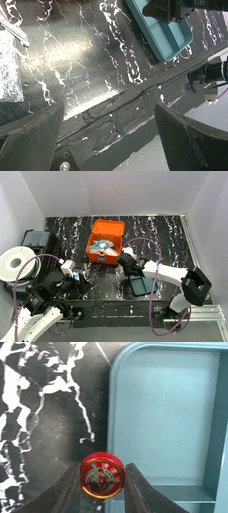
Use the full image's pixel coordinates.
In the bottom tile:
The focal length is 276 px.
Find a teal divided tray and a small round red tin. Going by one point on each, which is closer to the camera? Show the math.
Teal divided tray: at (166, 406), depth ≈ 19.9 cm
Small round red tin: at (103, 474), depth ≈ 14.2 cm
Compare the depths: 14.2 < 19.9
Answer: small round red tin
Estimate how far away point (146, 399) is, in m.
0.20
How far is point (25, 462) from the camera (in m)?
0.21
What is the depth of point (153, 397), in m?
0.20
